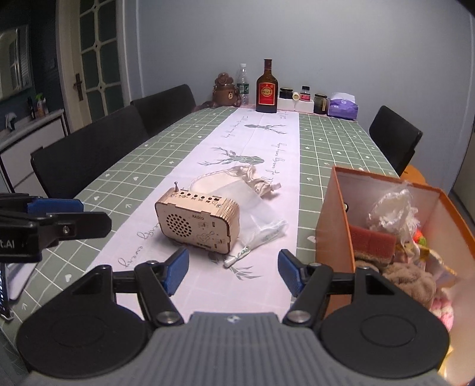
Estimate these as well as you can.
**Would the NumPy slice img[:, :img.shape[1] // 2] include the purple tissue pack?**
No

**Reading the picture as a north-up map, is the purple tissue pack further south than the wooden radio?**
No

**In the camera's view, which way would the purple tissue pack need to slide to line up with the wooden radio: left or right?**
Left

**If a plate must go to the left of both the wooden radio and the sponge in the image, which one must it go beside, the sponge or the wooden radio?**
The wooden radio

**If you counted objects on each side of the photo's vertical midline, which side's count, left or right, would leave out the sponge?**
Left

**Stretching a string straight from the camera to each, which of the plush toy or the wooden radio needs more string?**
The wooden radio

